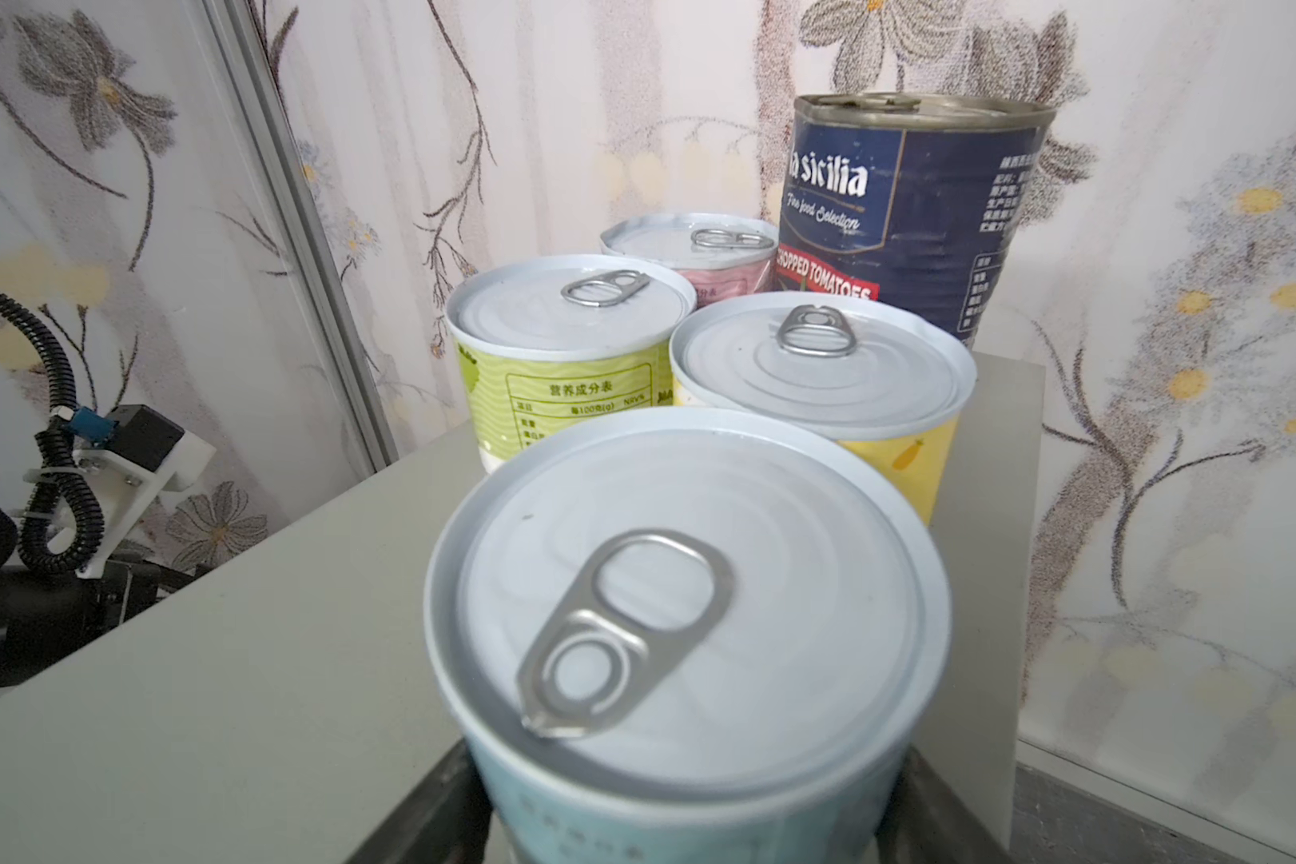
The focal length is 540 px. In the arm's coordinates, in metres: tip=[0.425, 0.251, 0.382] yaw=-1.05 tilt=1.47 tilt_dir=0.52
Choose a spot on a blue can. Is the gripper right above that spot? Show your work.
Blue can: at (688, 632)
Going straight down, the gripper lands at: (672, 768)
Error right in the image ≈ 0.003 m
Error up in the image ≈ -0.003 m
Image right, in the arm's axes = (cos(yaw), sin(yaw)) = (cos(-1.05), sin(-1.05)) = (0.498, -0.867)
Image up, in the arm's axes = (-sin(yaw), cos(yaw)) = (0.867, 0.498)
Move = error right × image right + error up × image up = 0.003 × (0.498, -0.867) + (-0.003) × (0.867, 0.498) = (-0.001, -0.004) m
New position = tip + move = (0.425, 0.251) + (-0.001, -0.004) = (0.424, 0.247) m
Length of the move = √((-0.001)² + (-0.004)²) = 0.004 m
Lined up (within 0.02 m)? 0.004 < 0.02, so yes
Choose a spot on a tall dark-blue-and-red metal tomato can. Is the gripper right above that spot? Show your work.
Tall dark-blue-and-red metal tomato can: at (912, 209)
Going straight down, the gripper lands at: (672, 768)
Error right in the image ≈ 0.067 m
Error up in the image ≈ 0.109 m
Image right, in the arm's axes = (cos(yaw), sin(yaw)) = (cos(-1.05), sin(-1.05)) = (0.498, -0.867)
Image up, in the arm's axes = (-sin(yaw), cos(yaw)) = (0.867, 0.498)
Move = error right × image right + error up × image up = 0.067 × (0.498, -0.867) + 0.109 × (0.867, 0.498) = (0.128, -0.004) m
New position = tip + move = (0.425, 0.251) + (0.128, -0.004) = (0.553, 0.247) m
Length of the move = √(0.128² + (-0.004)²) = 0.128 m
Lined up (within 0.02 m)? 0.128 ≥ 0.02, so no
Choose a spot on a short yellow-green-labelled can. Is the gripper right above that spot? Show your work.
Short yellow-green-labelled can: at (554, 390)
Going straight down, the gripper lands at: (672, 768)
Error right in the image ≈ -0.031 m
Error up in the image ≈ 0.077 m
Image right, in the arm's axes = (cos(yaw), sin(yaw)) = (cos(-1.05), sin(-1.05)) = (0.498, -0.867)
Image up, in the arm's axes = (-sin(yaw), cos(yaw)) = (0.867, 0.498)
Move = error right × image right + error up × image up = -0.031 × (0.498, -0.867) + 0.077 × (0.867, 0.498) = (0.051, 0.065) m
New position = tip + move = (0.425, 0.251) + (0.051, 0.065) = (0.476, 0.316) m
Length of the move = √(0.051² + 0.065²) = 0.083 m
Lined up (within 0.02 m)? 0.083 ≥ 0.02, so no
